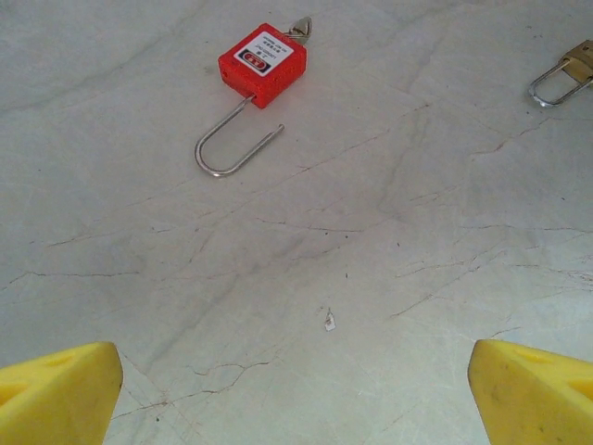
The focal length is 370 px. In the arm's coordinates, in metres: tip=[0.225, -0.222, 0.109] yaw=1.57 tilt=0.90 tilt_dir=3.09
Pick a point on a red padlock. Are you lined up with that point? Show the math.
Red padlock: pixel (262, 65)
Spot straight below the gripper: (282, 379)
Gap right in the picture ≈ -0.014 m
Gap up in the picture ≈ 0.181 m
Picture right, in the arm's axes = (cos(yaw), sin(yaw)) = (cos(1.57), sin(1.57)) = (0.001, 1.000)
Picture up, in the arm's axes = (-sin(yaw), cos(yaw)) = (-1.000, 0.001)
Move = gap right * picture right + gap up * picture up = -0.014 * (0.001, 1.000) + 0.181 * (-1.000, 0.001) = (-0.181, -0.014) m
Target = tip + move = (0.225, -0.222) + (-0.181, -0.014) = (0.044, -0.236) m
Length of the move = sqrt((-0.181)^2 + (-0.014)^2) = 0.182 m
Lined up (within 0.02 m)? 0.182 >= 0.02, so no
